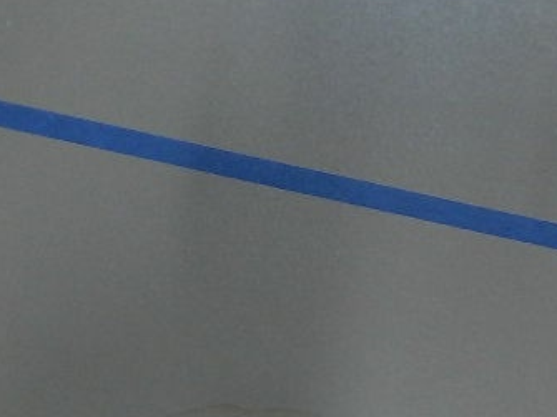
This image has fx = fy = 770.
1. Tell me the distance from the camera to the point at <54, 220>.
About 311 mm from the camera.
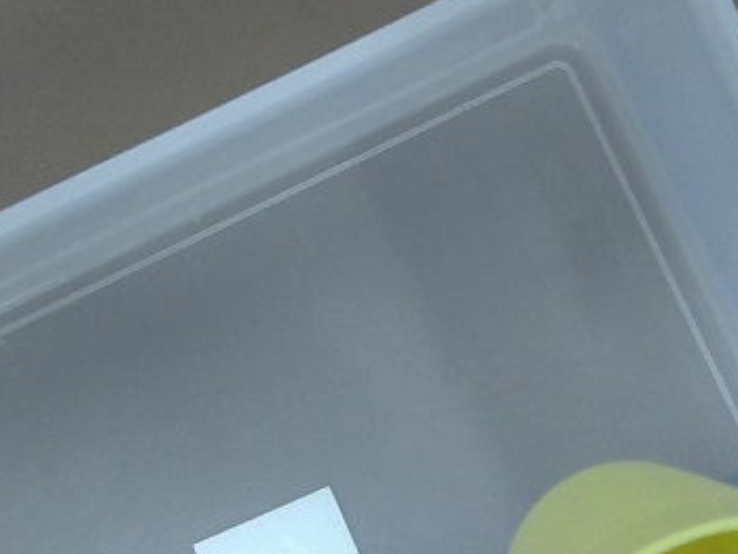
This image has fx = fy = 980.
2. Tell me the distance from the camera to the point at <538, 457>.
About 296 mm from the camera.
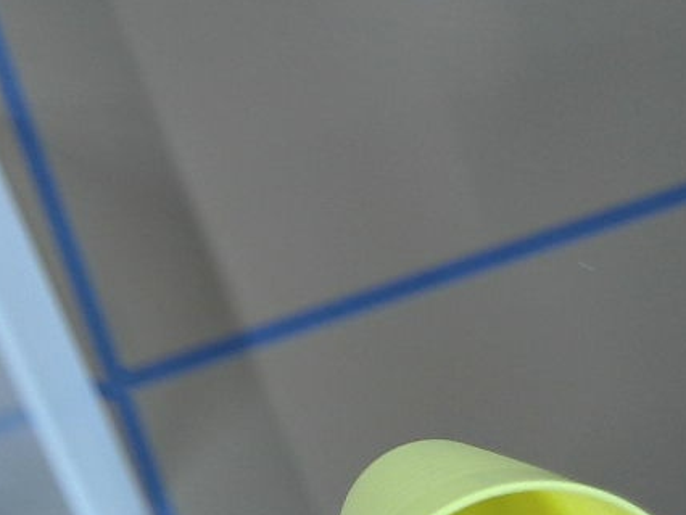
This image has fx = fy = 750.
3. Tell me the distance from the camera to the point at <442, 201>.
About 372 mm from the camera.
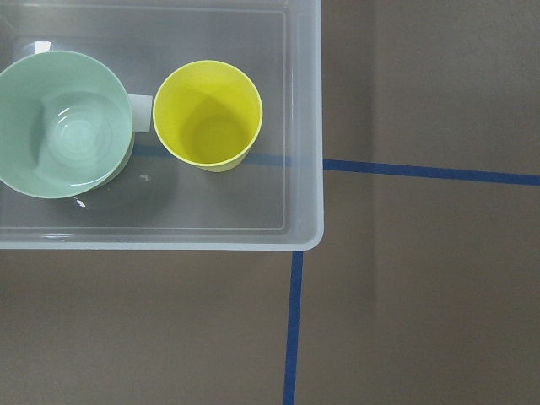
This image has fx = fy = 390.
4. Tell me the distance from the camera to the point at <27, 234>.
About 341 mm from the camera.
